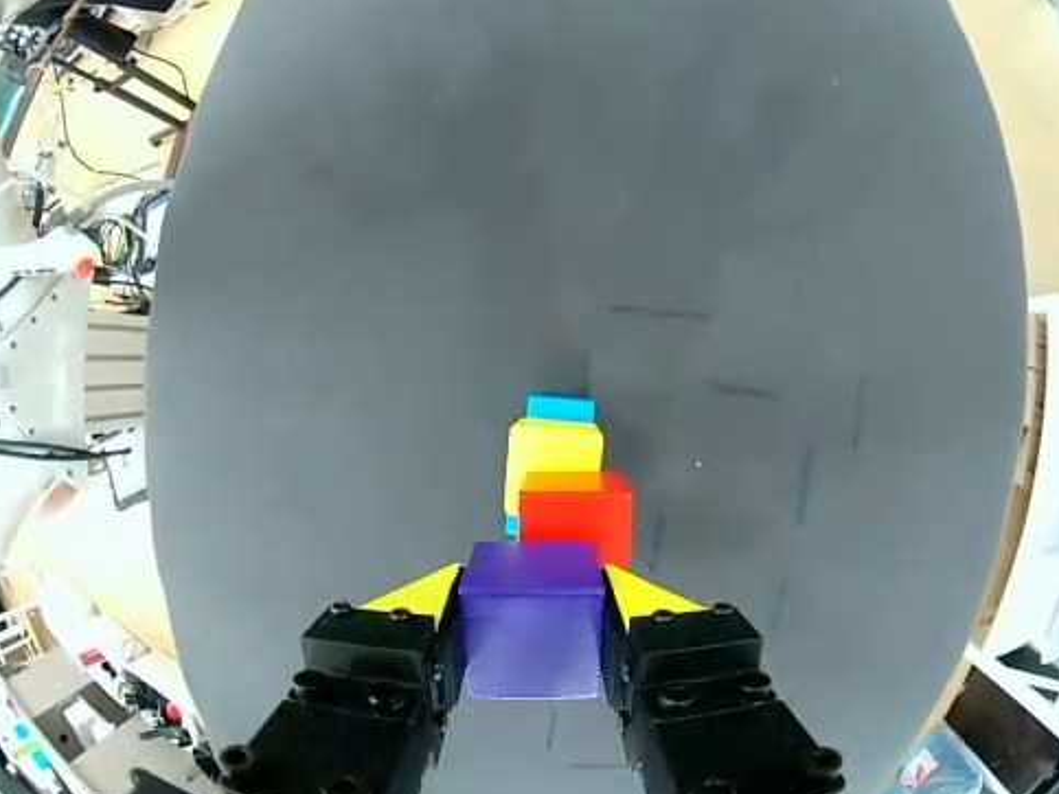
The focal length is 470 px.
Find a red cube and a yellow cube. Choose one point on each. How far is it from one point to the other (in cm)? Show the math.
Red cube: pixel (586, 507), depth ≈ 12.0 cm
Yellow cube: pixel (542, 441), depth ≈ 14.9 cm
Difference across the image ≈ 1.9 cm
Depth difference = 14.9 - 12.0 = 2.9 cm
Total distance = √(difference across the image² + depth difference²) = √(1.9² + 2.9²) = 3.5 cm
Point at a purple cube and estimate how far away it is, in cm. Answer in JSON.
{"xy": [531, 595], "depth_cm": 8.7}
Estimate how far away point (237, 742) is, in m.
0.283
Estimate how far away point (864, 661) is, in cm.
23.2
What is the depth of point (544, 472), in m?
0.147
